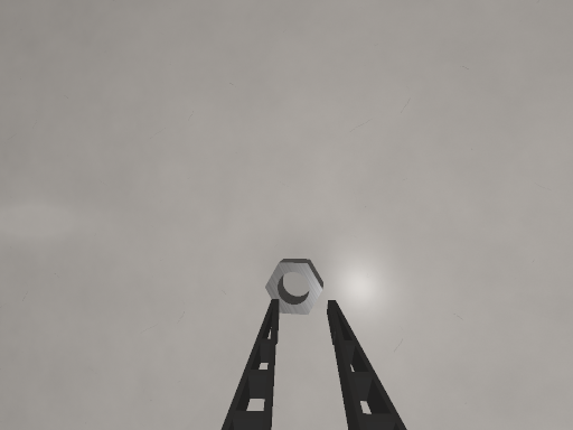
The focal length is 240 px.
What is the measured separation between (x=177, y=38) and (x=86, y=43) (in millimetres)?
107

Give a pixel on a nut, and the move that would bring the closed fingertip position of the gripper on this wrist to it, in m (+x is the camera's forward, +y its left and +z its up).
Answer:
[288,298], offset (0.054, 0.008, -0.015)

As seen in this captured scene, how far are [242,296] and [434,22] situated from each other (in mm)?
271

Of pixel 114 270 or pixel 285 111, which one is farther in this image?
pixel 114 270

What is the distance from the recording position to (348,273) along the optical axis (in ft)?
0.63

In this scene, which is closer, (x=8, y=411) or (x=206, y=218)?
(x=206, y=218)

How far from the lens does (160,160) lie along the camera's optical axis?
227mm

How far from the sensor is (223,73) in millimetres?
217

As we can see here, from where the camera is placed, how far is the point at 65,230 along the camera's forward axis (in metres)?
0.25

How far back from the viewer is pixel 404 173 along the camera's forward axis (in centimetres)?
18.6

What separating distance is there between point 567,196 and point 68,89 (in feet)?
1.48

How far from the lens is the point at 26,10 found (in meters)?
0.27

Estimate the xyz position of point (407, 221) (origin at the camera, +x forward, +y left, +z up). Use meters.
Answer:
(0.184, -0.095, -0.005)

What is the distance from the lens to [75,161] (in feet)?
0.81

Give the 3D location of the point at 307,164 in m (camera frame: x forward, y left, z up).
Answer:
(0.200, -0.018, 0.043)

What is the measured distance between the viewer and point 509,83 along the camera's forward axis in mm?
174

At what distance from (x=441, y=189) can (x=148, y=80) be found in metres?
0.28

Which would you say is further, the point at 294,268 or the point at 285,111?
the point at 285,111
